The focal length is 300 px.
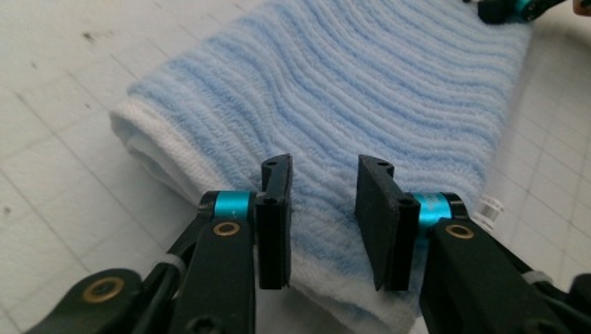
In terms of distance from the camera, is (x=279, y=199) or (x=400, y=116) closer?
(x=279, y=199)

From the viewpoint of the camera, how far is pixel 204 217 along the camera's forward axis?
0.07 meters

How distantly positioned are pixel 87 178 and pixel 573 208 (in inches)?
8.96

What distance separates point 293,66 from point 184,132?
73mm

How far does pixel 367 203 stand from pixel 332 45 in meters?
0.11

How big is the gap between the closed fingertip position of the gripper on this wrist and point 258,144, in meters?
0.03

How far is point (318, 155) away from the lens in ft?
0.38

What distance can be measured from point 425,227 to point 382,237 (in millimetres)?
11

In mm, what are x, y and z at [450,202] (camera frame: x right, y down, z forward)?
(41, 9, 79)

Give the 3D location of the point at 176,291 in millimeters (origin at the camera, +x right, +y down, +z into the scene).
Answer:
(-24, 25, 61)

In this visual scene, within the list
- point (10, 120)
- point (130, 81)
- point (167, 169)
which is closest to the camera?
point (167, 169)

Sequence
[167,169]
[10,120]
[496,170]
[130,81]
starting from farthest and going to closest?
[496,170] → [130,81] → [10,120] → [167,169]

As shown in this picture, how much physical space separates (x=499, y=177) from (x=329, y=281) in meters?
0.12

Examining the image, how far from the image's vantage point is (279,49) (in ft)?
0.46

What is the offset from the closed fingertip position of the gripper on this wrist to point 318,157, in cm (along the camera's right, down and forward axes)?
(-0.1, -1.1, 0.2)

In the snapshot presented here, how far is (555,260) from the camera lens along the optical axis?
0.14m

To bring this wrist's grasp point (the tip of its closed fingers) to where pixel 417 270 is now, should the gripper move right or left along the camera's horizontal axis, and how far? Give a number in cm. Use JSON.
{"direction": "right", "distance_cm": 2.2}

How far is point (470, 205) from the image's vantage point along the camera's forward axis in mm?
106

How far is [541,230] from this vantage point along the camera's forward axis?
145mm

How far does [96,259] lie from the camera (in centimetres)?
9.6

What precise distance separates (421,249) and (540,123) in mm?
175

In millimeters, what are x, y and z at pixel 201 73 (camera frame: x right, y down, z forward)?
(-32, -32, 104)

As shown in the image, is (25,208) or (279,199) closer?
(279,199)

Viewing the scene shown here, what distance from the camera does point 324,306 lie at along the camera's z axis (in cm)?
8.6

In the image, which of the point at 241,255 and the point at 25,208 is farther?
the point at 25,208

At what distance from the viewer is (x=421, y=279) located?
0.08 metres

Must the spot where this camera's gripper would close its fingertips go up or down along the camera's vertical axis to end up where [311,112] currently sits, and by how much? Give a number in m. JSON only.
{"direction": "up", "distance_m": 0.031}
